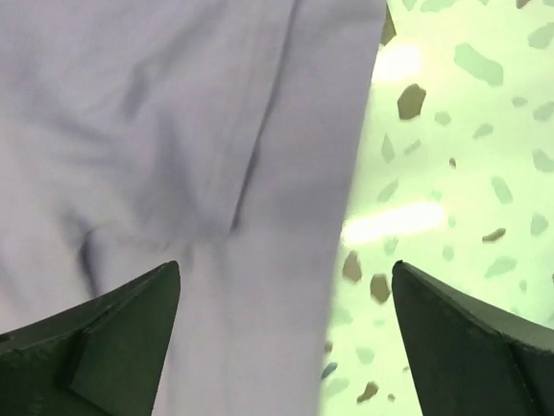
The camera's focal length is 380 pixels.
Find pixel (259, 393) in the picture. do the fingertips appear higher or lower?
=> higher
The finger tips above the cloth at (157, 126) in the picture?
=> no
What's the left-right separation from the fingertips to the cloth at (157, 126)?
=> left by 0.071 metres
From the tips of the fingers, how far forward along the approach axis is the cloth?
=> about 0.095 metres
